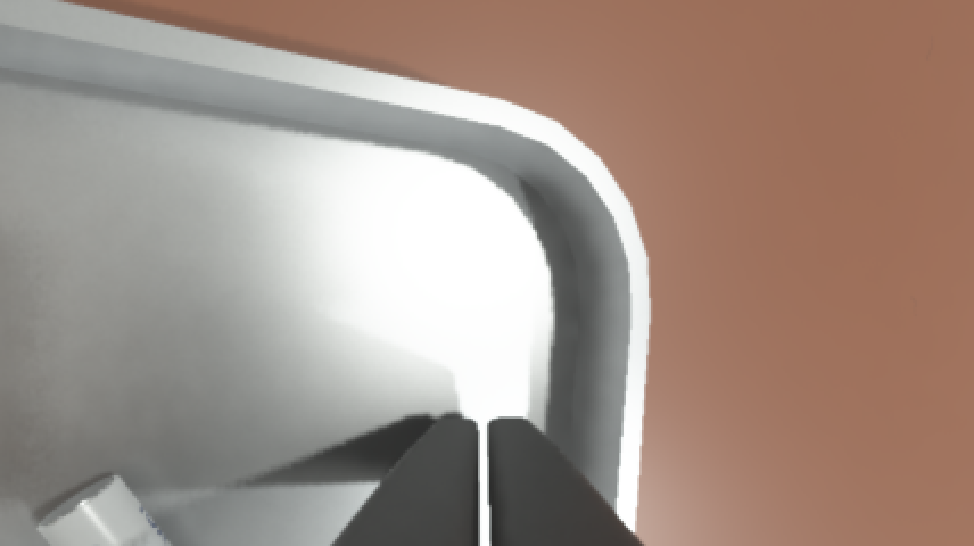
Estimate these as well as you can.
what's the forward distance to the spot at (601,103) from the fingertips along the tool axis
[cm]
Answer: 4 centimetres.
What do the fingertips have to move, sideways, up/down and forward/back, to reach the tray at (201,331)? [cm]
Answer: 4 centimetres left, 2 centimetres up, 0 centimetres back.
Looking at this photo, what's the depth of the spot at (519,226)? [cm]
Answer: 10 centimetres.
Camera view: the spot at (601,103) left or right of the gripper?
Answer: Right.
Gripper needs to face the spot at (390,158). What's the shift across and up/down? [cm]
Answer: 2 centimetres left, 5 centimetres up.
